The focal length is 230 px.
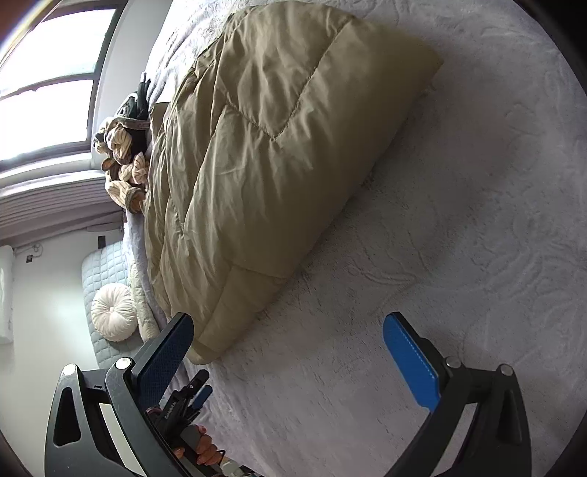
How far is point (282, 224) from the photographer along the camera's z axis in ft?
0.402

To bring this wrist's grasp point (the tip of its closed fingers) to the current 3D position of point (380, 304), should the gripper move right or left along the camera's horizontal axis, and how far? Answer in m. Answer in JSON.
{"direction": "right", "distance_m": 0.058}

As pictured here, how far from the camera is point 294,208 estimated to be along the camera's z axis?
0.116 metres

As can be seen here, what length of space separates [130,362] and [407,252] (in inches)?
5.68

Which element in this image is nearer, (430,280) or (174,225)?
(430,280)

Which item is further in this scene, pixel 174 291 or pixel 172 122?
pixel 174 291

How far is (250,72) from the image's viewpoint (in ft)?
0.358

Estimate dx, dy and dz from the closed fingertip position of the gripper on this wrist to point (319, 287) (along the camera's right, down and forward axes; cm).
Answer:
(2.4, -1.0, 4.2)

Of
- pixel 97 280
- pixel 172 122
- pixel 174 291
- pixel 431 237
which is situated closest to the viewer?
pixel 431 237

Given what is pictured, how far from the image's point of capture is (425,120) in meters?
0.092

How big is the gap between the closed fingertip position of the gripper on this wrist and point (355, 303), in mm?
49

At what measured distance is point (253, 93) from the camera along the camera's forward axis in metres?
0.110

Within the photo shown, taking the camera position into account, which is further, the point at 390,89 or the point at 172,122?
the point at 172,122

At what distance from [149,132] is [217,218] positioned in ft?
2.432

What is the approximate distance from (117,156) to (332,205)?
885 mm

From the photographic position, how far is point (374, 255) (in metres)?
0.133

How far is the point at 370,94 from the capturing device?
76 mm

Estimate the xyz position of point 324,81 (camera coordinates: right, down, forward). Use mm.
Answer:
(17, -79, 82)

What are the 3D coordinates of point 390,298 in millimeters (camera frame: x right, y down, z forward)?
(63, 28, 127)

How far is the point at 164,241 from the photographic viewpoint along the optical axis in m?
0.249

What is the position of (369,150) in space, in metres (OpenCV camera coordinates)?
(0.039, -0.048, 0.095)

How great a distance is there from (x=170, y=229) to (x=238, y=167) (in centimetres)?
13.5

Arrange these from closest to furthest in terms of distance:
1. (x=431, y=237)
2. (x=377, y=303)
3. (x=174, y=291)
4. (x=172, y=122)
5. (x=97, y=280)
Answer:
(x=431, y=237) → (x=377, y=303) → (x=172, y=122) → (x=174, y=291) → (x=97, y=280)

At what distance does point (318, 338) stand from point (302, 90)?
0.176m

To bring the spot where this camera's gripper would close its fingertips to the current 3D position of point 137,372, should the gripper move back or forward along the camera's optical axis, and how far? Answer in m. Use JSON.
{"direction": "back", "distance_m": 0.067}

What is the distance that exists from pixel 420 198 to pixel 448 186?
0.058 ft

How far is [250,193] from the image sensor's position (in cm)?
12.0
